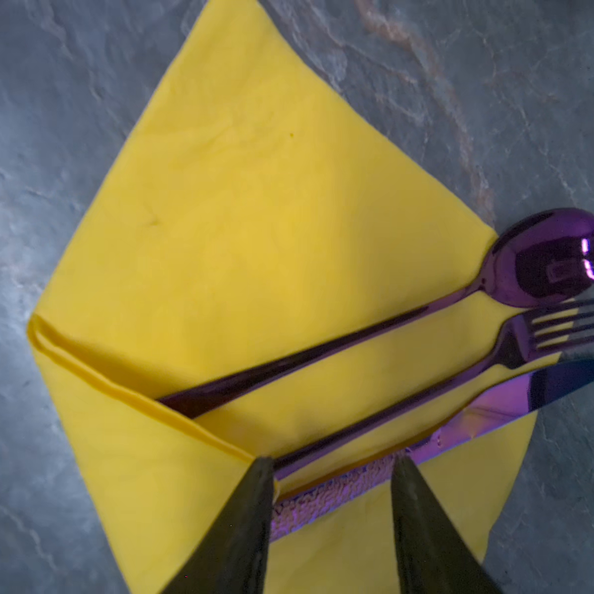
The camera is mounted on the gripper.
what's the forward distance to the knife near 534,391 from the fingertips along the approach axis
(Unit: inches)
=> 2.4in.
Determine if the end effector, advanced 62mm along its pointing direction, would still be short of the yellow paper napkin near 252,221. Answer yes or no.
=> No.
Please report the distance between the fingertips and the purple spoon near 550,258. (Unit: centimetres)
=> 11.8cm.
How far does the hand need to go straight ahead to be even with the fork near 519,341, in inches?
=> 2.7in.
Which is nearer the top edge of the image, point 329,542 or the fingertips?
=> The fingertips.
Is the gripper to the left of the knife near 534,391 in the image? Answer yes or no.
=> Yes.
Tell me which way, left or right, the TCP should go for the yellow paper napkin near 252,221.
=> Left.
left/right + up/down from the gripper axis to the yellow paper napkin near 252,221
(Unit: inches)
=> Left by 1.0in; up by 2.2in.
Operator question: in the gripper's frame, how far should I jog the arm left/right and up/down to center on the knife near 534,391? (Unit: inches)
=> Right by 4.0in; down by 1.1in.
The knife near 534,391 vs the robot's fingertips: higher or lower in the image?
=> Higher.
